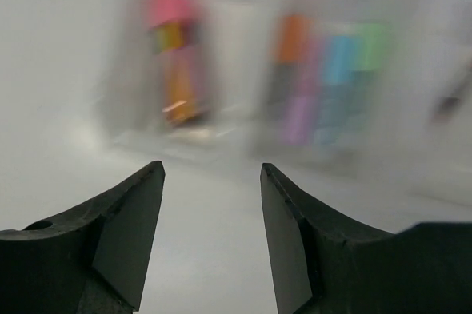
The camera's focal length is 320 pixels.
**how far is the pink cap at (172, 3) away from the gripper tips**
0.186 meters

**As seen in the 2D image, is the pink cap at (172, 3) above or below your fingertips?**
above

